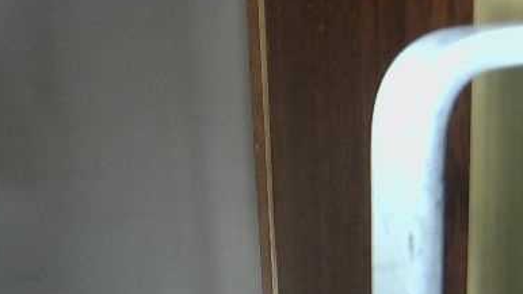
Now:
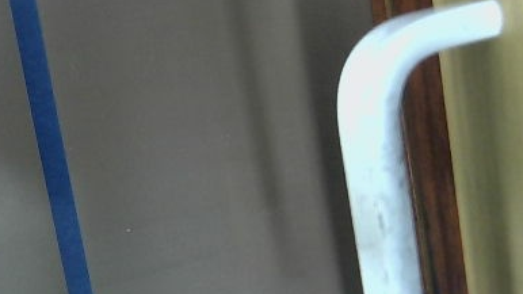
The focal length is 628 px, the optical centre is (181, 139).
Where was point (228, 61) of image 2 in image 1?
[80, 69]
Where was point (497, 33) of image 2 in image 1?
moved
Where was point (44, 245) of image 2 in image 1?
out of view
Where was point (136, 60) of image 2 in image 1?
out of view
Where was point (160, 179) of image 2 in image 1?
out of view
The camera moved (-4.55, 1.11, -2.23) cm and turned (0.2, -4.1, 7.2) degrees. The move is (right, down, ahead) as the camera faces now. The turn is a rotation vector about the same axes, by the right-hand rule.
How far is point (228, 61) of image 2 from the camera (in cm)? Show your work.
Same point in image 1: (80, 69)
Lens distortion: small
With the camera's turn undone = (80, 69) rotated by (-0.2, 4.1, -7.2) degrees = (118, 82)
Shift in x = 118 - 228 = -110 px
Pixels from centre = 118 - 181 = -63 px
Depth = (focal length × move right - pixels from centre × move ahead) / shift = (628 × (-4.55) - (-63) × (-2.23)) / (-110) = (-2857.4 - 140.49) / (-110) = -2997.89 / (-110) = 27.3 cm
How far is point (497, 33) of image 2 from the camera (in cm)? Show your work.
Same point in image 1: it moved, so can't triangulate
Estimated depth ≈ 15.5 cm
